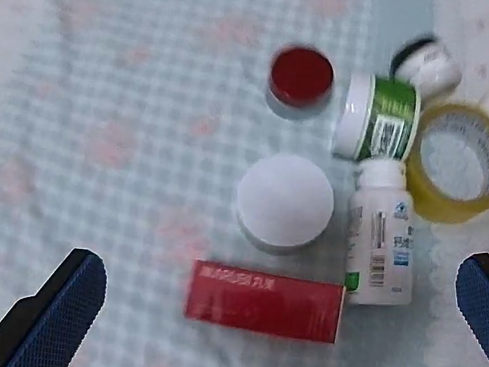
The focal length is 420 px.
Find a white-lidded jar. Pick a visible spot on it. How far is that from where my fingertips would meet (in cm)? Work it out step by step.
Where the fingertips would meet: pixel (282, 250), depth ~ 13.1 cm
White-lidded jar: pixel (284, 203), depth ~ 28.7 cm
Forward = object depth - fingertip depth = 28.7 - 13.1 = 15.6 cm
Right of the fingertips ~ 0.1 cm
Down from the fingertips ~ 0.8 cm
Total distance = sqrt(forward**2 + right**2 + down**2) = sqrt(15.6**2 + 0.1**2 + 0.8**2) = 15.6 cm
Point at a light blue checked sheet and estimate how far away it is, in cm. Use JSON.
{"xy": [79, 60], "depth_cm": 34.6}
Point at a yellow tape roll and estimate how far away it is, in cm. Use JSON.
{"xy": [460, 162], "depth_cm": 32.9}
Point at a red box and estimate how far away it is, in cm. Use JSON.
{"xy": [263, 310], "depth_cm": 24.5}
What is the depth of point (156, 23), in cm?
36.8
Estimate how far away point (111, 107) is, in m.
0.33
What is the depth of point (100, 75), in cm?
34.1
